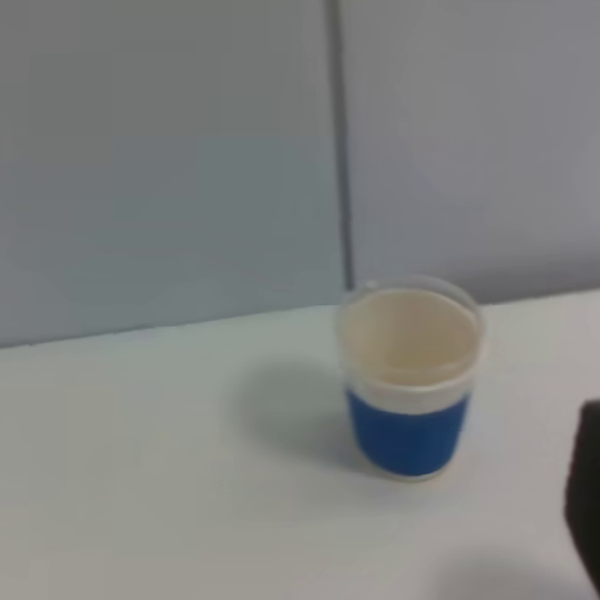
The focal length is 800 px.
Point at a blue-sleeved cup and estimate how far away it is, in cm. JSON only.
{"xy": [412, 330], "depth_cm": 38.7}
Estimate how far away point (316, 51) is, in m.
0.40
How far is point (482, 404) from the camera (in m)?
0.43
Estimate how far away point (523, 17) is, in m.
0.40
